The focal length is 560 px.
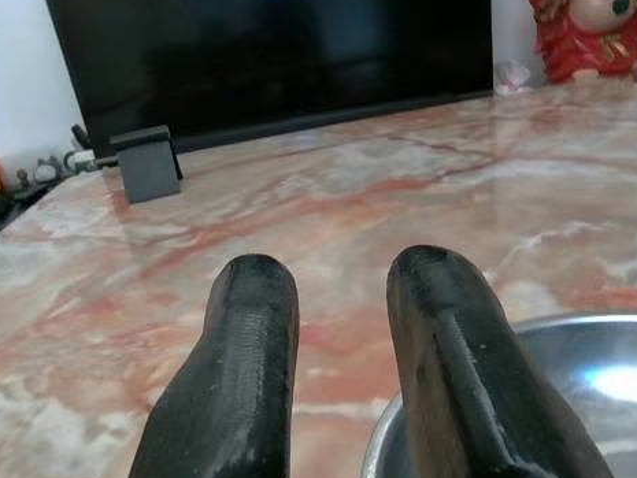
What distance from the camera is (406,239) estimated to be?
1.407ft

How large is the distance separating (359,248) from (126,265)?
0.205 m

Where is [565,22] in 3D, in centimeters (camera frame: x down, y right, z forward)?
(-51.7, 58.9, 135.5)

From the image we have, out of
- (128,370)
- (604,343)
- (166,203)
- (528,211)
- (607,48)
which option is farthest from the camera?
(607,48)

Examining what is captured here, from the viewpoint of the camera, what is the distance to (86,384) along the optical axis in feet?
1.038

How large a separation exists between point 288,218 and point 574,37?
1.156 metres

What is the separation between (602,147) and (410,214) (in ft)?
0.760

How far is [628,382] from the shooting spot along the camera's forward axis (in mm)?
228

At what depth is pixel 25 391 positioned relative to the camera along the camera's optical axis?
0.320 metres

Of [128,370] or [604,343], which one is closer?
[604,343]

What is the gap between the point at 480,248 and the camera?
39.3 centimetres

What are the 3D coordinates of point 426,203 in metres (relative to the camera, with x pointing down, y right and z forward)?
(-0.031, 0.095, 0.495)

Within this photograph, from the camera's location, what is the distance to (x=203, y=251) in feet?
1.563

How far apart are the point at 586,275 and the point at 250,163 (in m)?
0.496

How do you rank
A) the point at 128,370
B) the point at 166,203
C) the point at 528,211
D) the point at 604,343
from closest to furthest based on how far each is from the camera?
the point at 604,343 < the point at 128,370 < the point at 528,211 < the point at 166,203

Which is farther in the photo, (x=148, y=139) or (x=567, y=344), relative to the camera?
(x=148, y=139)

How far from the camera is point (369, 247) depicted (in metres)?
0.427

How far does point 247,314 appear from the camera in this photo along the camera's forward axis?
8.3cm

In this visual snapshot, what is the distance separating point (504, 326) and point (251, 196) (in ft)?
1.764

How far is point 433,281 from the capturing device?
91 mm

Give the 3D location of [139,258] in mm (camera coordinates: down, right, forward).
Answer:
(17, -159, 490)

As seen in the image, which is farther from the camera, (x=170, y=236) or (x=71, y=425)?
(x=170, y=236)

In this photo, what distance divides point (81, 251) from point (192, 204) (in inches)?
5.12
